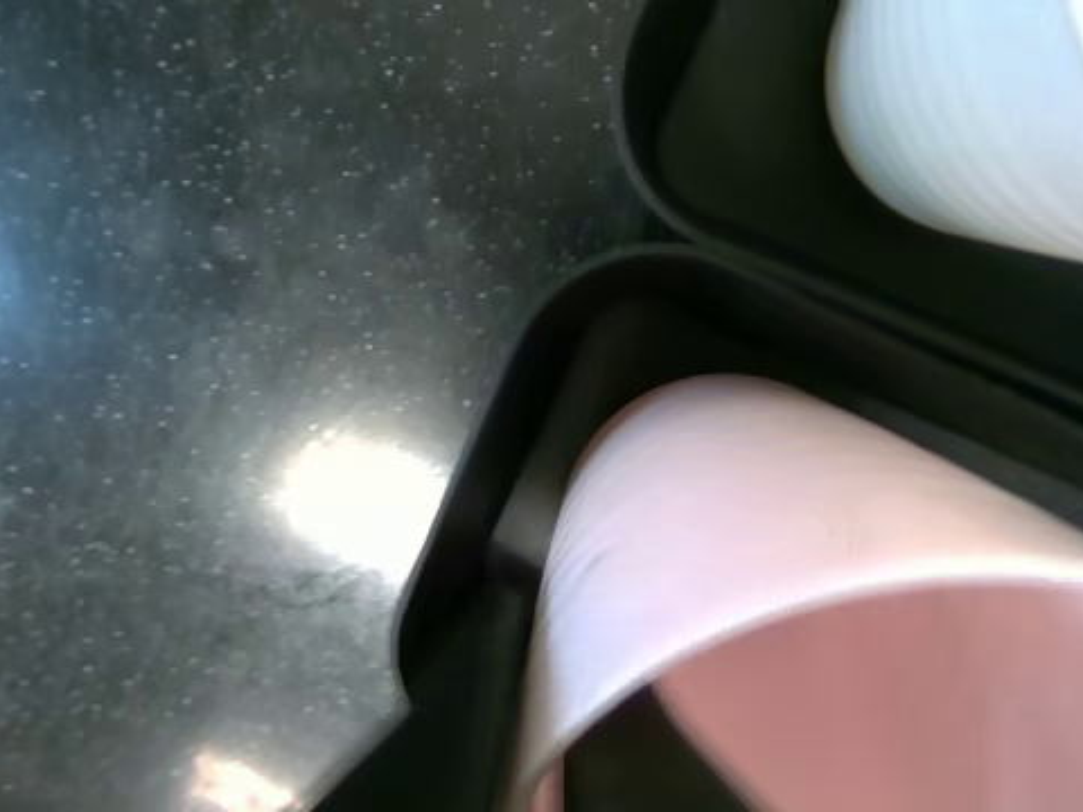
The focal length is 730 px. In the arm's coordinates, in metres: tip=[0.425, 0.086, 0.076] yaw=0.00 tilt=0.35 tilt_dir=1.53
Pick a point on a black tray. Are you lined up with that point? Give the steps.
Black tray: pixel (856, 305)
Spot straight below the gripper: (516, 555)
Offset right in the image ≈ 0.060 m
Offset up in the image ≈ 0.050 m
Image right, in the arm's axes = (cos(yaw), sin(yaw)) = (cos(0.00), sin(0.00)) = (1.000, 0.000)
Image up, in the arm's axes = (-sin(yaw), cos(yaw)) = (0.000, 1.000)
Move = offset right · image right + offset up · image up = 0.060 · (1.000, 0.000) + 0.050 · (0.000, 1.000) = (0.060, 0.050) m
Target = tip + move = (0.425, 0.086) + (0.060, 0.050) = (0.485, 0.136) m
Distance to move = √(0.060² + 0.050²) = 0.078 m
Lined up (within 0.02 m)? 0.078 ≥ 0.02, so no
